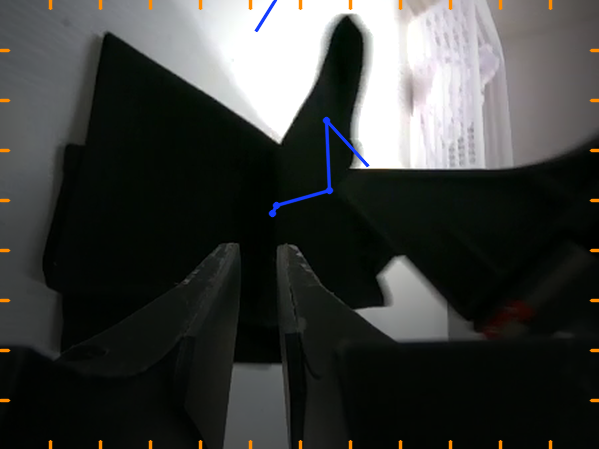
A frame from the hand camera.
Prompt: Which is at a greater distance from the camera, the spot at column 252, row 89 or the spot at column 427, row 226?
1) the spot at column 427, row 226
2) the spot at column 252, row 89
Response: 2

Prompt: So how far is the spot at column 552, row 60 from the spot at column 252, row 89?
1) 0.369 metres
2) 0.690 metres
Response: 2

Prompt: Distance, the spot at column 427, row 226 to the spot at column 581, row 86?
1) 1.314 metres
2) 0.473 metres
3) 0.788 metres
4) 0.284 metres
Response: 3

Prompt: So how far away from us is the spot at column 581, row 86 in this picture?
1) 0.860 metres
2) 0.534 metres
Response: 1

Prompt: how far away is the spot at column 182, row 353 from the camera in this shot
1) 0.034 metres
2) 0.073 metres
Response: 2

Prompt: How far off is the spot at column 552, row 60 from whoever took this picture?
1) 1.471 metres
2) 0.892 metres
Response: 2

